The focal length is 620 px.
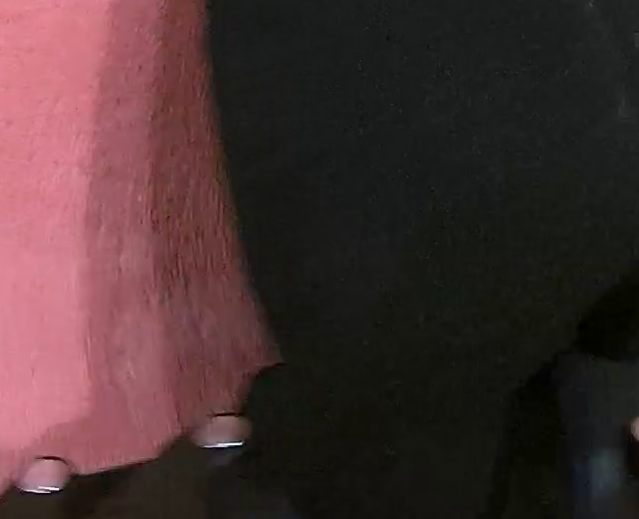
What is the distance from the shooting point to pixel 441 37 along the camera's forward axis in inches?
4.31

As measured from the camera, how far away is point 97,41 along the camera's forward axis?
112 millimetres

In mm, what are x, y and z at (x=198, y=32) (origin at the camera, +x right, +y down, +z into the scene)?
(-27, -46, 122)

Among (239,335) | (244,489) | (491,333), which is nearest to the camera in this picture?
(244,489)

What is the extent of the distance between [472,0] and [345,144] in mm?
38

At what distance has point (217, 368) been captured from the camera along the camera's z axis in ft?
0.43

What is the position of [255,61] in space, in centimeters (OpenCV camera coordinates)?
(-1.3, -3.6, 11.2)

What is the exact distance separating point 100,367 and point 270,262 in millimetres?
41

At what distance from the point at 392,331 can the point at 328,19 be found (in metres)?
0.06

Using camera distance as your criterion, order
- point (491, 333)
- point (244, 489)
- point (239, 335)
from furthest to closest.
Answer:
1. point (239, 335)
2. point (491, 333)
3. point (244, 489)

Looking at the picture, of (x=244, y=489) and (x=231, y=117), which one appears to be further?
(x=231, y=117)

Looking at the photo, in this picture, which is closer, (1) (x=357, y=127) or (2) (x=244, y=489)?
(2) (x=244, y=489)

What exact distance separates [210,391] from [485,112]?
8.0 cm

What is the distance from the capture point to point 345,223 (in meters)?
0.11

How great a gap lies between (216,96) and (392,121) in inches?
1.35

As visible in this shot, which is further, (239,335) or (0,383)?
(239,335)

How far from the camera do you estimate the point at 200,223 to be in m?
0.13

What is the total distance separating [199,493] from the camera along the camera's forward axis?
0.08 metres

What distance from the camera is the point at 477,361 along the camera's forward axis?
0.355ft

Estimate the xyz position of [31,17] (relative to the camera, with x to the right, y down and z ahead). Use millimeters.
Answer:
(-58, -43, 104)

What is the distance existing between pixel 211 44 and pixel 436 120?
46mm

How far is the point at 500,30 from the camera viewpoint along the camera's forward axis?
0.360ft

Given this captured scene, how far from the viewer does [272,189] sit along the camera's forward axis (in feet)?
0.37
